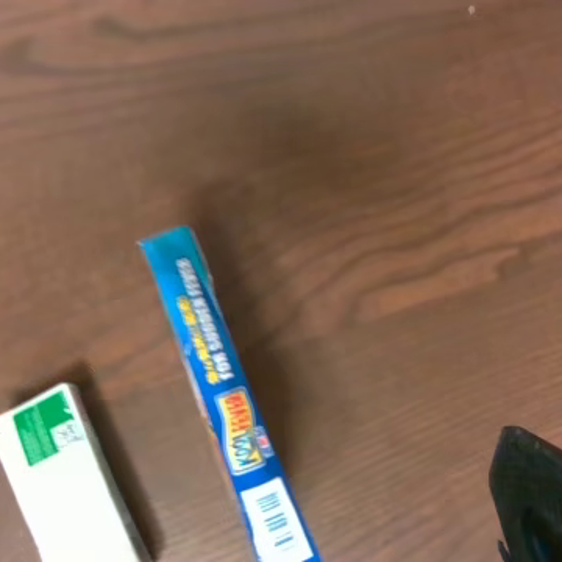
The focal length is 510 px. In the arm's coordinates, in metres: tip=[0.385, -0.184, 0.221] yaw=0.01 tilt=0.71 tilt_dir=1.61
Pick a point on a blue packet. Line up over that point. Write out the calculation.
Blue packet: at (278, 528)
Where the gripper would land: (248, 442)
Error right in the picture: about 0.013 m
Error up in the picture: about -0.034 m
Picture right, in the arm's axes = (cos(yaw), sin(yaw)) = (cos(0.01), sin(0.01)) = (1.000, 0.010)
Picture up, in the arm's axes = (-sin(yaw), cos(yaw)) = (-0.010, 1.000)
Move = error right * picture right + error up * picture up = 0.013 * (1.000, 0.010) + (-0.034) * (-0.010, 1.000) = (0.013, -0.034) m
New position = tip + move = (0.385, -0.184) + (0.013, -0.034) = (0.398, -0.218) m
Length of the move = sqrt(0.013^2 + (-0.034)^2) = 0.036 m
Lined up already (within 0.02 m)? 0.036 >= 0.02, so no
